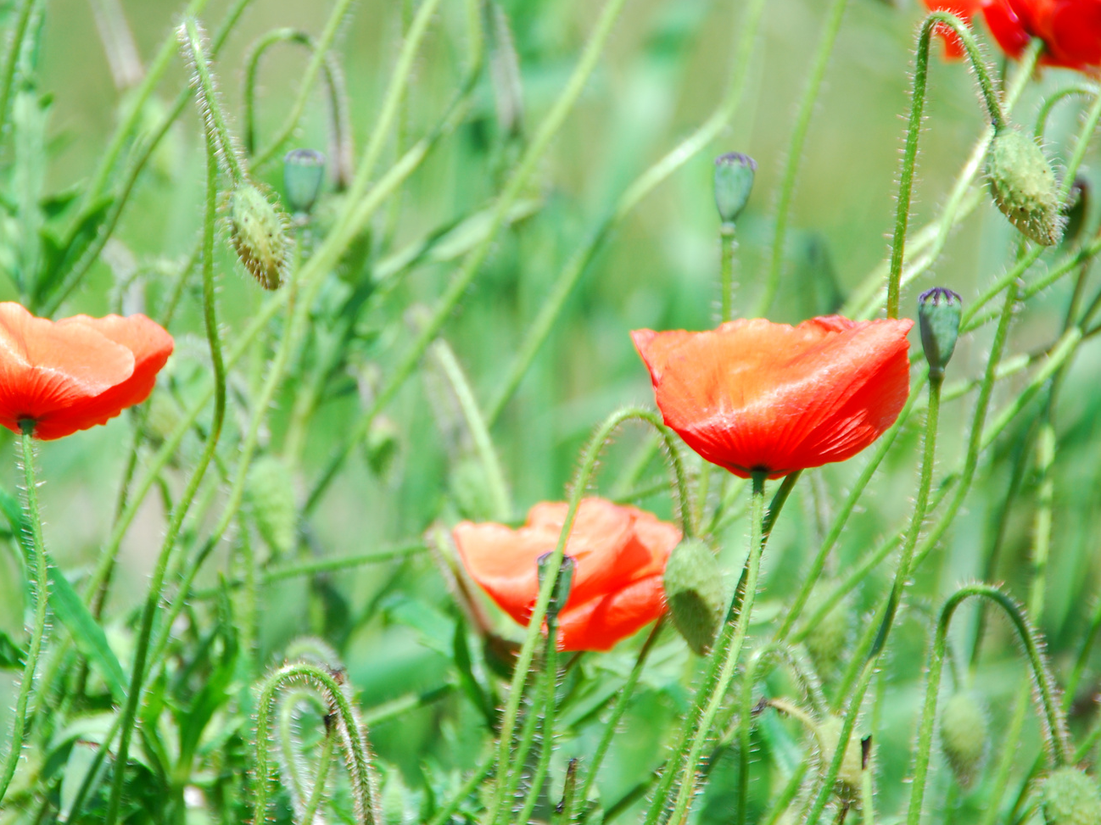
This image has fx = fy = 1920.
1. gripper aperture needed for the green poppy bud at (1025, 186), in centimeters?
1.3 centimeters
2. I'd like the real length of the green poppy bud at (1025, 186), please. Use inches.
1.0 inches
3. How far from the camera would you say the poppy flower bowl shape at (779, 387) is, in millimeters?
395 millimeters
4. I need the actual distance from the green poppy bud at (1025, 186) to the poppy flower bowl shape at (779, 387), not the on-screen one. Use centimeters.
6.9 centimeters
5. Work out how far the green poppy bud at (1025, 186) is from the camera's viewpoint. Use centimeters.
40.3 centimeters
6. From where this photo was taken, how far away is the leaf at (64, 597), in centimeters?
43.7 centimeters
